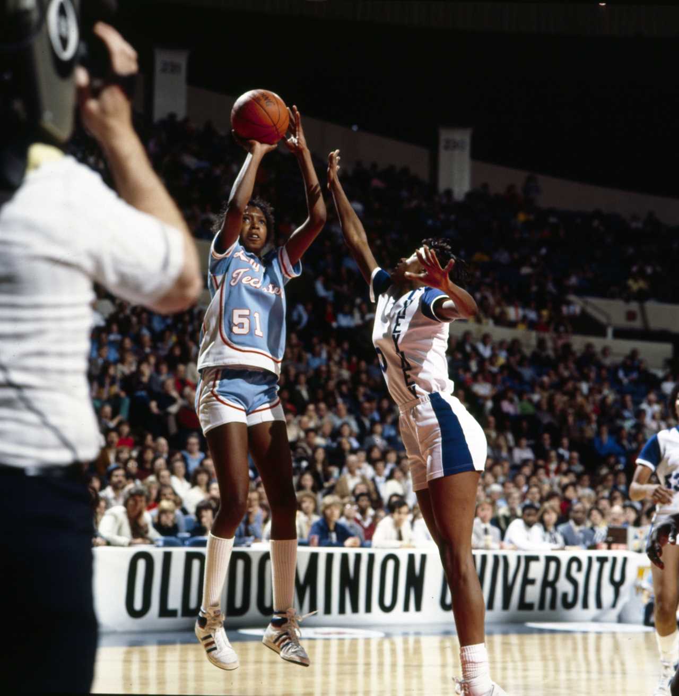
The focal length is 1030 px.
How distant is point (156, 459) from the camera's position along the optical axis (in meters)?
8.75

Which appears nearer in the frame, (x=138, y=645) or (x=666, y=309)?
(x=138, y=645)

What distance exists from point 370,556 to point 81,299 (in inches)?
276

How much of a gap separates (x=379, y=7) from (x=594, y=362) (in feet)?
20.4

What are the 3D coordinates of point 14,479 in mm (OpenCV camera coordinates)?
(-654, 264, 2064)

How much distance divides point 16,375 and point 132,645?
220 inches

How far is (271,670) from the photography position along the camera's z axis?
20.5 ft

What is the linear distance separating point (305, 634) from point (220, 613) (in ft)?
13.3

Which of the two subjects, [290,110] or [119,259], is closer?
[119,259]

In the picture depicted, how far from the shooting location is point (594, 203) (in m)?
20.5

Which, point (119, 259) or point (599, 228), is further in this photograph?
point (599, 228)

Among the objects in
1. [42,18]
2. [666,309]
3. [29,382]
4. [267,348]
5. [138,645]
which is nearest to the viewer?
[29,382]

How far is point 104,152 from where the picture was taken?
2322mm

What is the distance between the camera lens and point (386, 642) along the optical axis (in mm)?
7973

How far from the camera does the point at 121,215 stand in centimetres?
210

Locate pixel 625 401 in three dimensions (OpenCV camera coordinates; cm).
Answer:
(416, 77, 1496)

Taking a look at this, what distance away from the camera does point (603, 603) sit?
10.1 metres

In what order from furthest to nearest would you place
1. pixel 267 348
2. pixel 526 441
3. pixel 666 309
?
pixel 666 309
pixel 526 441
pixel 267 348

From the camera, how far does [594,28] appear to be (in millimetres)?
14219

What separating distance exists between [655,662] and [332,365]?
5.29 m

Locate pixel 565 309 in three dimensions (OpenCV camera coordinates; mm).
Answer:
(3645, -617, 16594)

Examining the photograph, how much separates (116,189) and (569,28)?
45.6ft

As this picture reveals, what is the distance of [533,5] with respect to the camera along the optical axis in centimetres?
1410
